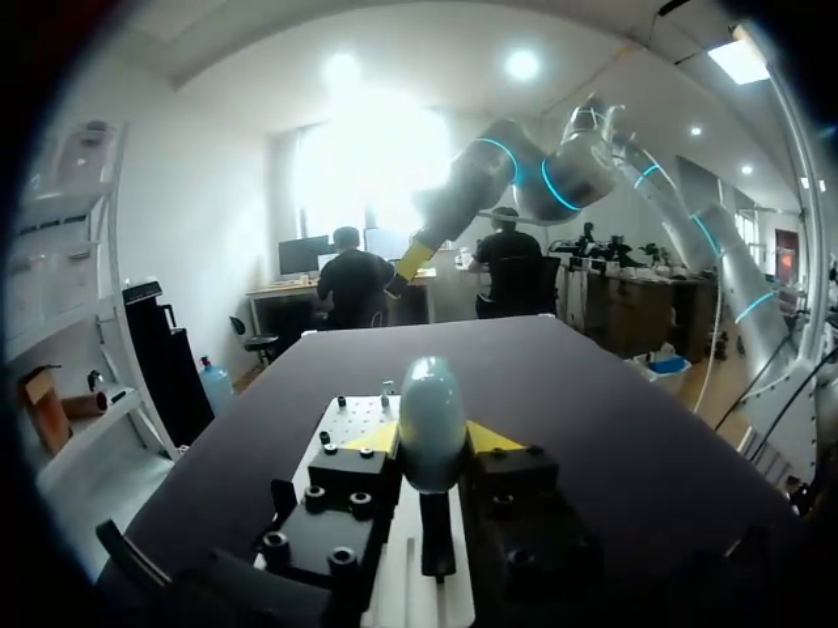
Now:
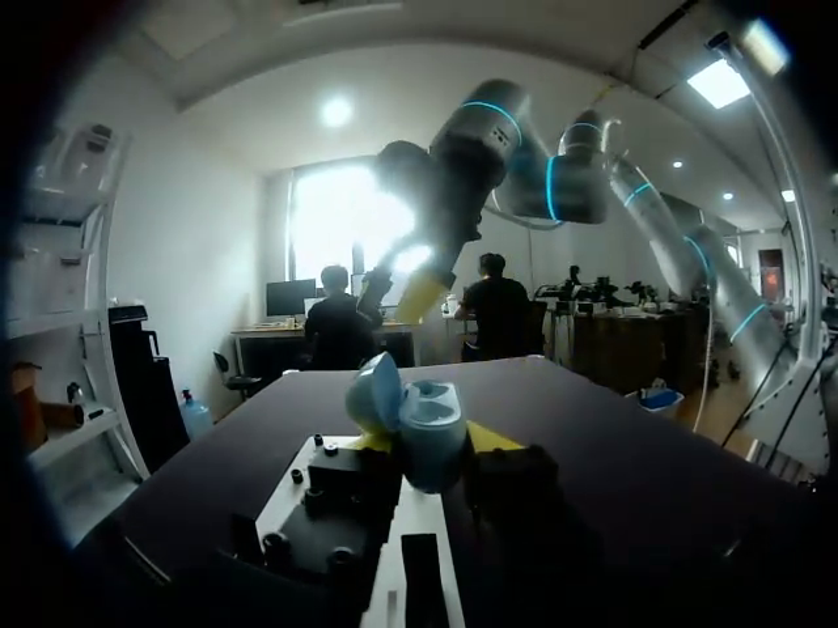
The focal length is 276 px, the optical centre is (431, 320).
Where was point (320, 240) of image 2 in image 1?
[331, 196]
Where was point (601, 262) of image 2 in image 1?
[615, 221]
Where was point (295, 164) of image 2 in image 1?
[301, 123]
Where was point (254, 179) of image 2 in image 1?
[261, 141]
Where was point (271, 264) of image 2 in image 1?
[283, 223]
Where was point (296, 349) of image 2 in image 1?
[311, 307]
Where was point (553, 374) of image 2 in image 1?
[560, 341]
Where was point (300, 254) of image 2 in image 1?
[310, 211]
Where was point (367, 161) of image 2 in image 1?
[375, 116]
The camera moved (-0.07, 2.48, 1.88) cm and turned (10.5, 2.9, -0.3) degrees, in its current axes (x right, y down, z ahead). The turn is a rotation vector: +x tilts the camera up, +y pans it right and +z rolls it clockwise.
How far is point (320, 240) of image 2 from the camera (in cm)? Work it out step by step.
Same point in image 1: (331, 196)
Lens distortion: too large to triangulate
Estimated depth ≈ 260.9 cm
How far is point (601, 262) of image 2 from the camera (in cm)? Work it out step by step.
Same point in image 1: (615, 221)
Lens distortion: too large to triangulate
Estimated depth ≈ 249.2 cm
